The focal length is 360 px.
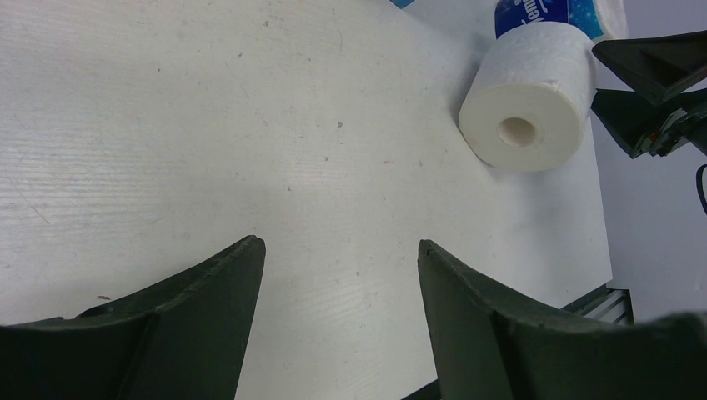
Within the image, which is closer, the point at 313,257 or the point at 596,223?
the point at 313,257

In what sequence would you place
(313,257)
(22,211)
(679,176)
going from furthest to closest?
1. (679,176)
2. (313,257)
3. (22,211)

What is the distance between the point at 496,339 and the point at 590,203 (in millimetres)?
646

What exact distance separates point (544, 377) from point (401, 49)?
0.326 meters

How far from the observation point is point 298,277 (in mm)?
242

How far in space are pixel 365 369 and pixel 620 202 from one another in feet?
1.979

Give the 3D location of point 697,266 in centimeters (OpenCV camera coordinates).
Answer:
(54.4, 9.7, 56.1)

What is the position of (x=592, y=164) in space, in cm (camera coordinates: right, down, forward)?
(41.6, -6.9, 61.8)

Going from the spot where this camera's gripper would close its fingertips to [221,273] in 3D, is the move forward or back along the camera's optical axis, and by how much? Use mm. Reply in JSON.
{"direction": "back", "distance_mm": 47}

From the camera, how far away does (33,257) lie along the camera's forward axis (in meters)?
0.160

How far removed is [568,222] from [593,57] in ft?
0.891

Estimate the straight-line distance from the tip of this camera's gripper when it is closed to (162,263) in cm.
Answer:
10.6

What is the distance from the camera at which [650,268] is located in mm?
604

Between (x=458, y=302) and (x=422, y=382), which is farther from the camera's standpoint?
(x=422, y=382)

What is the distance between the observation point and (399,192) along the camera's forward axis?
0.311 meters

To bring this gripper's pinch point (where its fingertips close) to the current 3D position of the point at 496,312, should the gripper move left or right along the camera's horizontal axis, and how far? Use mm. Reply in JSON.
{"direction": "right", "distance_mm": 35}

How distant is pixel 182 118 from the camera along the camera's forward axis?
20.5 centimetres

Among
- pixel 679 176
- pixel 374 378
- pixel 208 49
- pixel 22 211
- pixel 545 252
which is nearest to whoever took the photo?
pixel 22 211

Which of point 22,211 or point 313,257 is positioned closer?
point 22,211

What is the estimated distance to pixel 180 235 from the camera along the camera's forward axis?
0.199 m

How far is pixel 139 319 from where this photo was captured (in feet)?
0.219

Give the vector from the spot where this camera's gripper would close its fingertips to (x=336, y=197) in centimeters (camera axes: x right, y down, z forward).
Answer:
(-0.6, -2.2, 11.9)

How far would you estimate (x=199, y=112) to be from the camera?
0.212 meters

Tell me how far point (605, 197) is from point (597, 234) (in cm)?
9.1

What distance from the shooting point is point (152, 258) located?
0.189 meters

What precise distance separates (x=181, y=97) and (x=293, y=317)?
15.2cm

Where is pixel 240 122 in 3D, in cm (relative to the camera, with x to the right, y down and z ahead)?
(-7.0, -5.2, 22.7)
